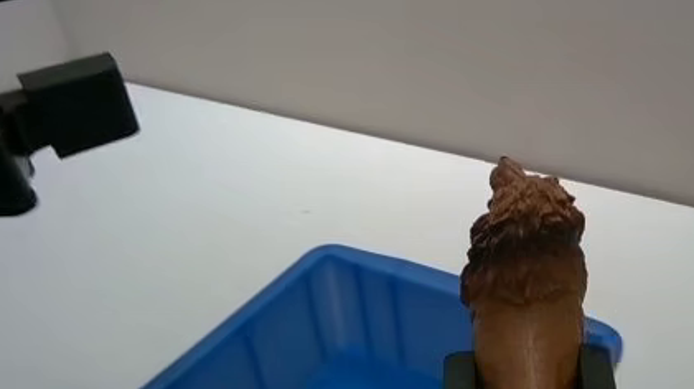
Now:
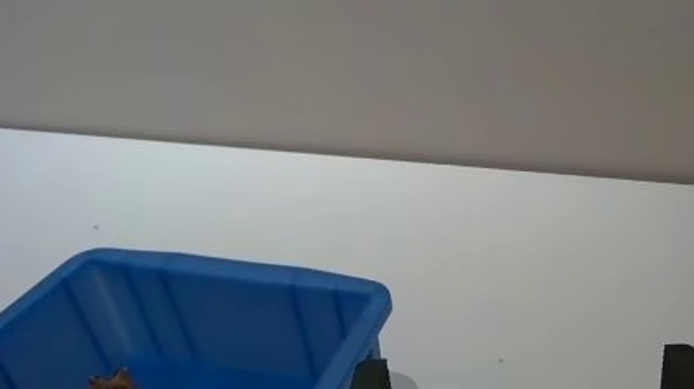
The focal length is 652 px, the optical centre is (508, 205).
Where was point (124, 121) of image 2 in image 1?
[329, 111]
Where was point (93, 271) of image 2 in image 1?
[328, 265]
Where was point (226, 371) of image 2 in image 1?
[431, 382]
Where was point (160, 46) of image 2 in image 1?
[377, 46]
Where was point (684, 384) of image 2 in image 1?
on the gripper
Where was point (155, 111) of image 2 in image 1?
[360, 105]
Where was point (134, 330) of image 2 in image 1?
[351, 326]
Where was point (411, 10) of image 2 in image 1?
[632, 38]
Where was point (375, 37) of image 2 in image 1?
[589, 60]
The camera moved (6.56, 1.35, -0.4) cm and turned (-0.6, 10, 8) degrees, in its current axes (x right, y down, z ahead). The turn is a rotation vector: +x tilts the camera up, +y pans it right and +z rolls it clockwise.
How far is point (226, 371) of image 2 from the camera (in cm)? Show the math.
Same point in image 1: (431, 382)
Lens distortion: small
Without the rotation = (431, 382) rotated by (0.6, -10, -8) degrees = (339, 398)
Parallax in x = 339 - 226 = 113 px
Pixels from centre = 339 - 508 = -169 px
Depth = (focal length * move right - pixels from centre * move ahead) / parallax = (652 * 6.56 - (-169) * (-0.4)) / 113 = (4277.12 - 67.6) / 113 = 4209.52 / 113 = 37.3 cm
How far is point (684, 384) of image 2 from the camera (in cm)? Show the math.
Same point in image 1: it moves with the camera, so can't triangulate
Depth ≈ 15.7 cm
